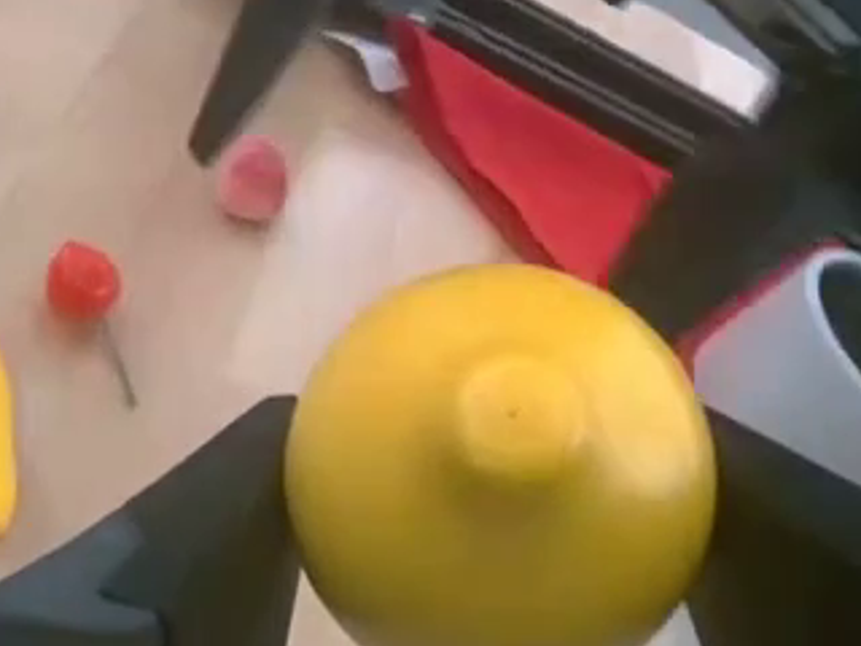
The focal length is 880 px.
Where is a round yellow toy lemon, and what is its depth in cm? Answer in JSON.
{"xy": [504, 461], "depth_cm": 7.6}
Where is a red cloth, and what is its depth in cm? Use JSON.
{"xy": [563, 187], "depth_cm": 44.4}
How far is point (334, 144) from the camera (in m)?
0.404
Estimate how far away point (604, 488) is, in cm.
7.9
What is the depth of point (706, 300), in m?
0.149
